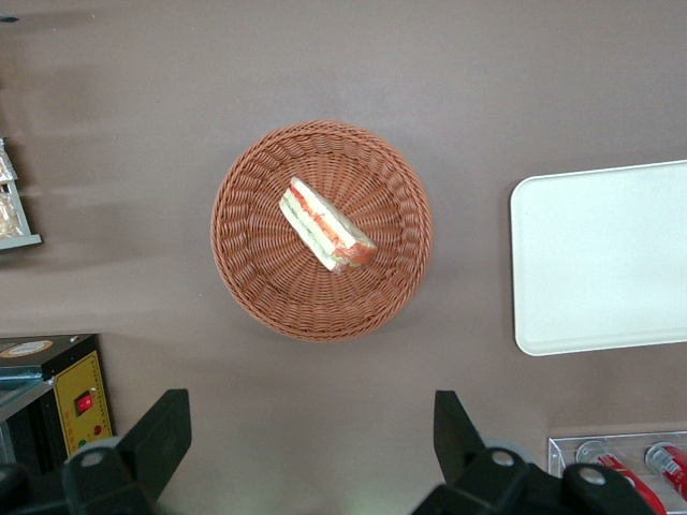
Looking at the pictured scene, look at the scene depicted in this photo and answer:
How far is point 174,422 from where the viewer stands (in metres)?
0.135

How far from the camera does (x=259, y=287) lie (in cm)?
59.4

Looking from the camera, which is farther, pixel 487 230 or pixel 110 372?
pixel 110 372

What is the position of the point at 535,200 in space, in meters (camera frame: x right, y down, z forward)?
(0.265, -0.088, 0.582)

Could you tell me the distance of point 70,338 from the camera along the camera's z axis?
617 millimetres

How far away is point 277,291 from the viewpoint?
60.5cm

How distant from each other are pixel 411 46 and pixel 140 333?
0.572 m

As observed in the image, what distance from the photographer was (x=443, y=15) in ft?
1.784

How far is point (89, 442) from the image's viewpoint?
0.609m

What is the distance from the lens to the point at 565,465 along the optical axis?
0.655 meters

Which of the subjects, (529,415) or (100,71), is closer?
(100,71)

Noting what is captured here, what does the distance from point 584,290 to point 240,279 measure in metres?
0.494

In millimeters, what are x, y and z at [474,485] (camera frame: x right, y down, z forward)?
(29, 50, 93)

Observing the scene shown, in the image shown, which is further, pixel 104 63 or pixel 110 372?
pixel 110 372

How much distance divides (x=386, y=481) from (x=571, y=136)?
23.24 inches

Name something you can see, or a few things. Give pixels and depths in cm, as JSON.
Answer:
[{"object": "yellow label", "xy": [77, 402], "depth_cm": 59.0}, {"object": "cream-beige tray", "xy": [600, 259], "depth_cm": 59.5}, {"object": "round reddish-brown wicker basket", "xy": [251, 269], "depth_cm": 59.5}, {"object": "sandwich", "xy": [323, 225], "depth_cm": 50.3}]

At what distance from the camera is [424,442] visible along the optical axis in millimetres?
658

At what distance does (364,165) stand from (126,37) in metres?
0.366
